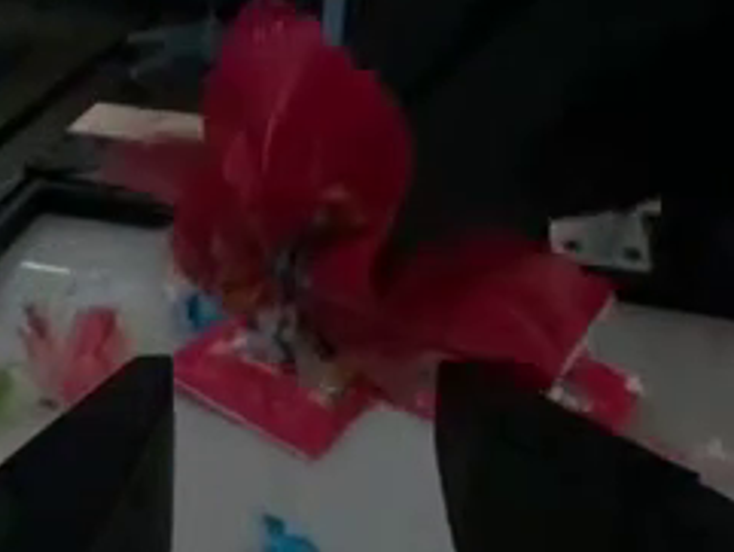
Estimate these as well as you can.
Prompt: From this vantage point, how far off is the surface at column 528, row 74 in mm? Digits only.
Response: 126

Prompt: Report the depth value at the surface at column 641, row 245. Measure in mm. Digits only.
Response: 527

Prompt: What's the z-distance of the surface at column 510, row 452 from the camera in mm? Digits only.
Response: 88

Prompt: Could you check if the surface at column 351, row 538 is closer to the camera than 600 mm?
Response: yes

